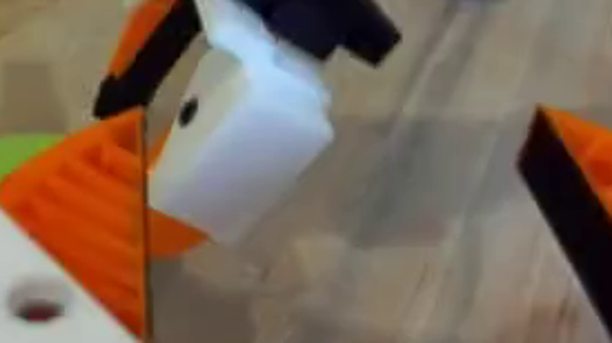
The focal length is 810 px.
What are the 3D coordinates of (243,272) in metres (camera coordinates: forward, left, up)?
(0.376, 0.029, -0.046)

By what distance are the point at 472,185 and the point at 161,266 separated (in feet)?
0.61

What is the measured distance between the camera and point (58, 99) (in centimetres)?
43.5

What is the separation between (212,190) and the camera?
0.810 ft

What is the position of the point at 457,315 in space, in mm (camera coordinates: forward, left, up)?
(391, -65, -63)

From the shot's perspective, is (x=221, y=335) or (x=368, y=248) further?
(x=368, y=248)

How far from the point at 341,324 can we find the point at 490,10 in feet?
1.11

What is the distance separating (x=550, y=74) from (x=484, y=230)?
179 mm

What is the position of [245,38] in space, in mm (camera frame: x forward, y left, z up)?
(242, 18, 40)

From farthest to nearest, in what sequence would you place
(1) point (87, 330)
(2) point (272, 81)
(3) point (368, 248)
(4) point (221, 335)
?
(3) point (368, 248)
(4) point (221, 335)
(2) point (272, 81)
(1) point (87, 330)

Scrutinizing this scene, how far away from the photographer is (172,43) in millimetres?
343

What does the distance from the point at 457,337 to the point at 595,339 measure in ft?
0.21

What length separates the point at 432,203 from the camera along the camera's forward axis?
0.45 meters

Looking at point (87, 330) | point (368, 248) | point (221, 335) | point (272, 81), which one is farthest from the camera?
point (368, 248)

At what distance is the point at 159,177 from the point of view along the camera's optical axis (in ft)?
0.82

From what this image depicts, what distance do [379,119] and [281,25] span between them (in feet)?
0.80

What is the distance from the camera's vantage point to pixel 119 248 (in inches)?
4.73

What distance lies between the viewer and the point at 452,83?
540 mm

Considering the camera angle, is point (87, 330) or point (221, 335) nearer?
point (87, 330)

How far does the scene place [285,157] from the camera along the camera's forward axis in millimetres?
246

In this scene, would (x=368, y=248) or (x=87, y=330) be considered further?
(x=368, y=248)

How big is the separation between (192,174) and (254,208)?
24 millimetres

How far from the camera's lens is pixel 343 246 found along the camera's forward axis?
40.5cm
